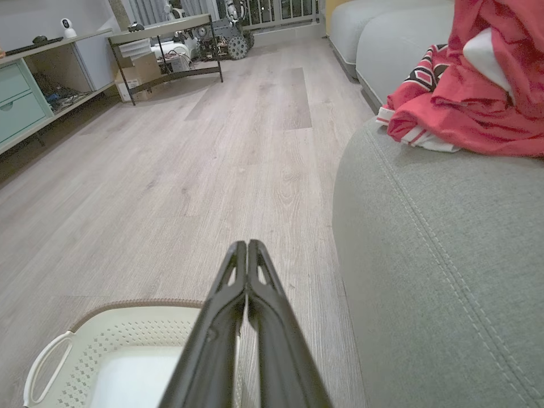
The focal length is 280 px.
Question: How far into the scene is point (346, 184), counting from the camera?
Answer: 48.6 centimeters.

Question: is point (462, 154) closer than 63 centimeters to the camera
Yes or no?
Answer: Yes.

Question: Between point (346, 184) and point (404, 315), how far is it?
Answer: 24.8 centimeters.

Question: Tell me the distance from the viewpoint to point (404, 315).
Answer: 28.0 centimeters.

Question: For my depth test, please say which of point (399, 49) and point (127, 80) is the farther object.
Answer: Point (127, 80).

